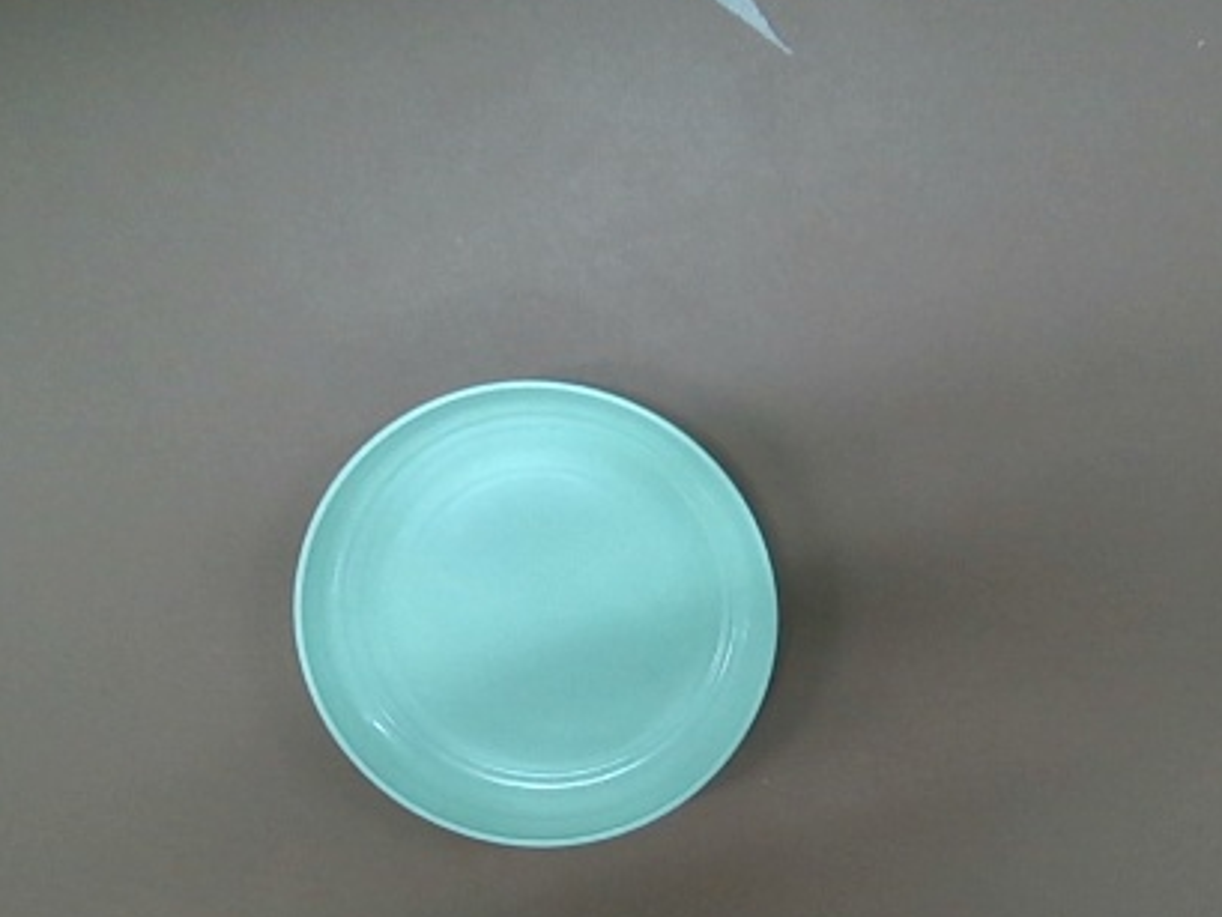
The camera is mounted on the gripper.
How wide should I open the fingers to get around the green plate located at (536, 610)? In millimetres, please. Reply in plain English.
The breadth of the green plate located at (536, 610) is about 198 millimetres.
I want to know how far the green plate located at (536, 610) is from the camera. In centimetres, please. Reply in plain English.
The camera is separated from the green plate located at (536, 610) by 49.5 centimetres.
